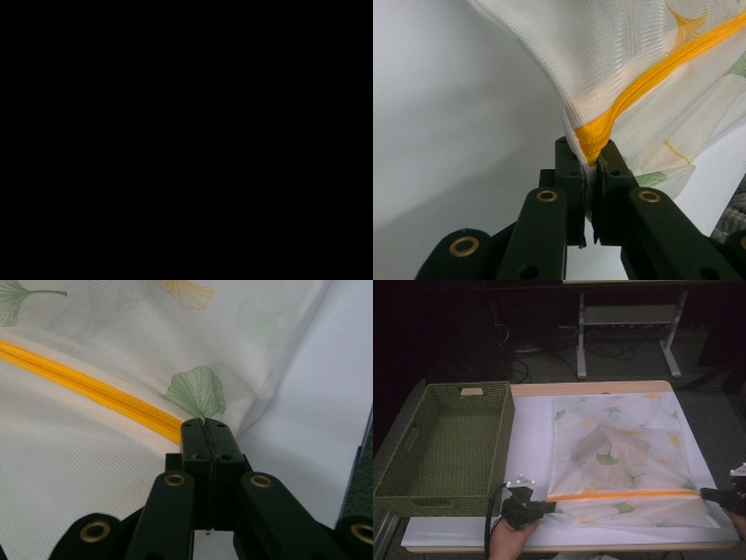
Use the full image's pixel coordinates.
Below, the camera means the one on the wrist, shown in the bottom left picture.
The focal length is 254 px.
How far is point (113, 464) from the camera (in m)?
0.154
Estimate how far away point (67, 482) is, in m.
0.157
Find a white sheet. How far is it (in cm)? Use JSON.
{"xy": [325, 397], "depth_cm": 15.6}
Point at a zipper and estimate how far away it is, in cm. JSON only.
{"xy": [75, 385], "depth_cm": 18.5}
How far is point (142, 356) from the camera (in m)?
0.182
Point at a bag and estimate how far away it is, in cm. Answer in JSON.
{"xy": [105, 333], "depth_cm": 19.5}
